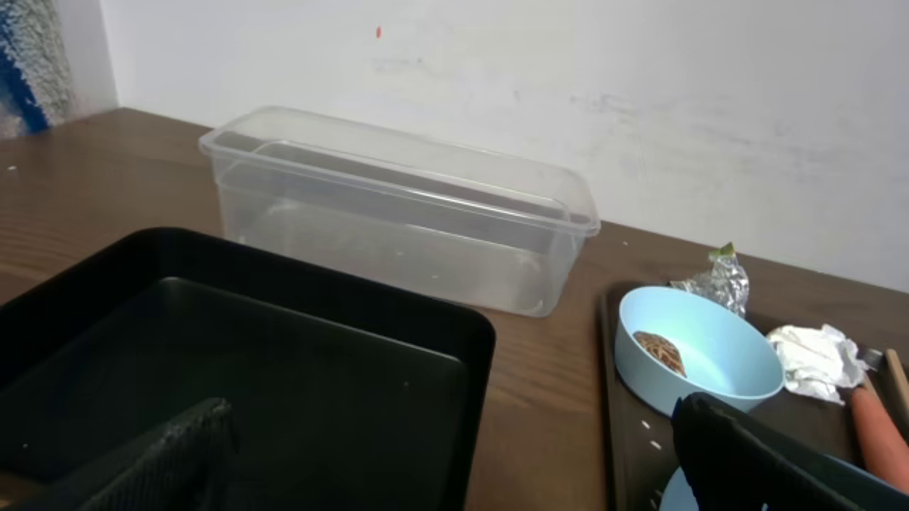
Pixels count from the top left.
If the gripper is at the image centre, which way, left or right, must it move in the image to reach the carrot?
Answer:
Right
Measured horizontally, which side edge of the photo is a longer distance from the small light blue dish at x=733, y=368: left or right?
Answer:
Left
